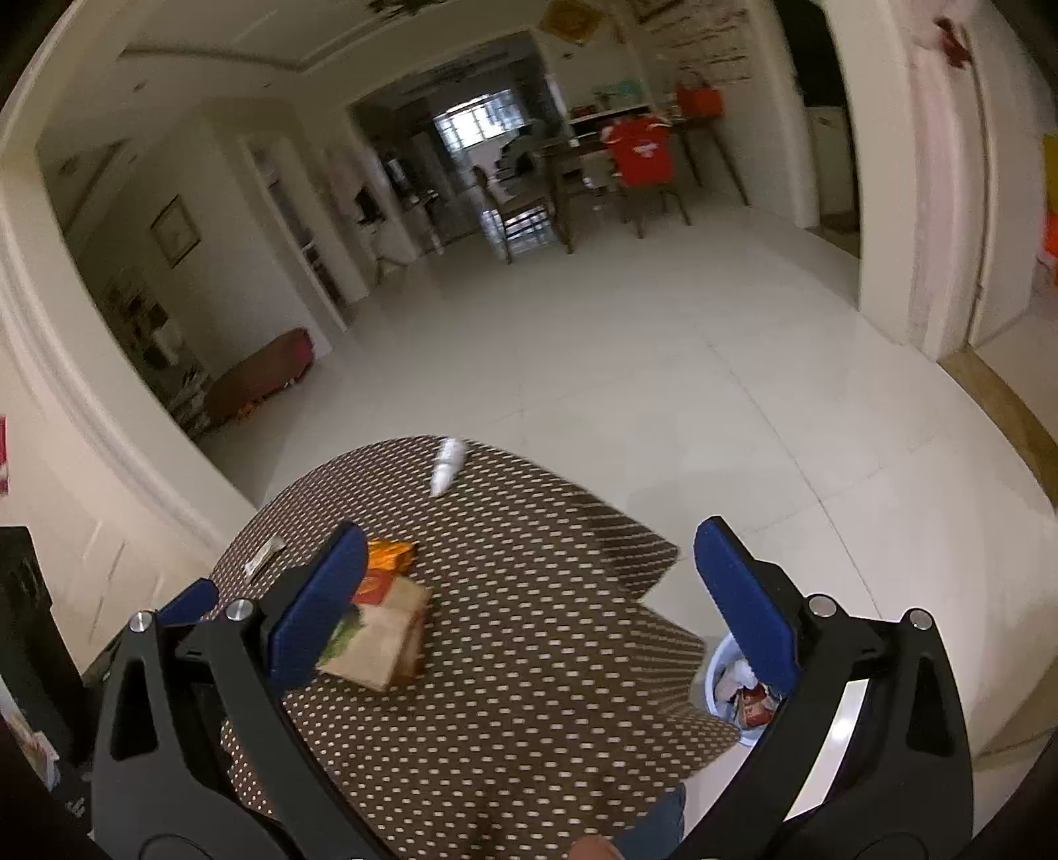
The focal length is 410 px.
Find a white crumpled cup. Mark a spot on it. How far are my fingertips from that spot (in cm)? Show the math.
Where the fingertips would meet: pixel (533, 522), depth: about 12.9 cm
White crumpled cup: pixel (447, 467), depth: about 39.4 cm
Forward = object depth - fingertip depth = 39.4 - 12.9 = 26.5 cm
Right of the fingertips: about -8.2 cm
Down from the fingertips: about 2.0 cm
Straight-line distance = sqrt(forward^2 + right^2 + down^2) = sqrt(26.5^2 + (-8.2)^2 + 2.0^2) = 27.8 cm
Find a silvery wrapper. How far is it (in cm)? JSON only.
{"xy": [263, 554], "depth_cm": 39.4}
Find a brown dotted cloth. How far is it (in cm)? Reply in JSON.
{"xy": [529, 662], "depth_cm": 24.0}
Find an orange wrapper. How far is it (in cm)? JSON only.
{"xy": [391, 554], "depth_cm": 32.4}
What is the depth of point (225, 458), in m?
2.52
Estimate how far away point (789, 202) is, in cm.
203.7
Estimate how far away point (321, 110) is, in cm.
318.6
